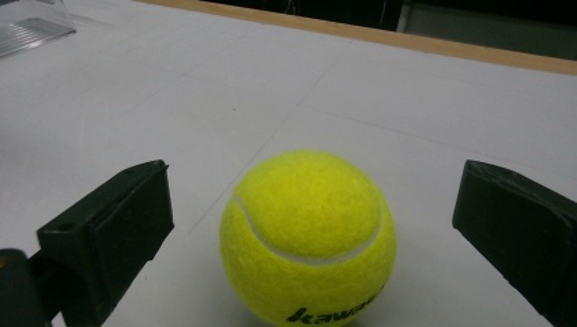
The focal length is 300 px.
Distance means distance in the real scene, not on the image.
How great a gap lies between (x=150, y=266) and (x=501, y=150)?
0.748ft

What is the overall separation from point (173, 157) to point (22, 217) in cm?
8.6

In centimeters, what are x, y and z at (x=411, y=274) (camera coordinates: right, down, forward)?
(5.8, 5.2, 13.9)

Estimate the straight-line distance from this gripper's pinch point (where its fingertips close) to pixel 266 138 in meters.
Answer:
0.104

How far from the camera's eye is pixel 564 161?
0.193 m

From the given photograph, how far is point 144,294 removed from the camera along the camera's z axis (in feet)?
0.434

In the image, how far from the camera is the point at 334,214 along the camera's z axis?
0.285 ft

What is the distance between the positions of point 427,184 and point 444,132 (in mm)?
58

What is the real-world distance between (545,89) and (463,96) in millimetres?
77

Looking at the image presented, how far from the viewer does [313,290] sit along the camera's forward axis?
0.084 meters

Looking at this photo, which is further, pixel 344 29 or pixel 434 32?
pixel 434 32

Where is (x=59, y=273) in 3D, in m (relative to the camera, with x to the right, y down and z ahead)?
(-0.043, 0.021, 0.055)

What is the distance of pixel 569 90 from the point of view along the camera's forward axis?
0.837 ft

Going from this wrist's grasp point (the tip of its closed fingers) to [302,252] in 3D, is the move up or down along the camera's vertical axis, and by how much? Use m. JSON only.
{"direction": "down", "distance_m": 0.019}

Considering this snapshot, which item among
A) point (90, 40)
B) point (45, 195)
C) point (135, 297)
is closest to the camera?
point (135, 297)

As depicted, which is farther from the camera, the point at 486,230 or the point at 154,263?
the point at 154,263

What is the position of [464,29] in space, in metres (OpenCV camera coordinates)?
(0.745, -0.565, 1.237)

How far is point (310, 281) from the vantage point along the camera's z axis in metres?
0.084

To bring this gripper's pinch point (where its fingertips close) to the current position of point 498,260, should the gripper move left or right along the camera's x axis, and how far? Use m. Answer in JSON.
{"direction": "right", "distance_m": 0.048}

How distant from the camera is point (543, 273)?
0.222 feet

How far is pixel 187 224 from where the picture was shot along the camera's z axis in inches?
6.27

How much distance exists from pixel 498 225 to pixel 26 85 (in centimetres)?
36.0

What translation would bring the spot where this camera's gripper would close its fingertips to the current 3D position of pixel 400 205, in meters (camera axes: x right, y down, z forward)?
(0.055, 0.017, 0.055)

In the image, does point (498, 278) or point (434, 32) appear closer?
point (498, 278)

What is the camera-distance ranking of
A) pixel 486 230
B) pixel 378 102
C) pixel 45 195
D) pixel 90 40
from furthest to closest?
pixel 90 40
pixel 378 102
pixel 45 195
pixel 486 230

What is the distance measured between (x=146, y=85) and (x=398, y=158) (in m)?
0.223

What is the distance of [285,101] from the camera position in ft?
0.801
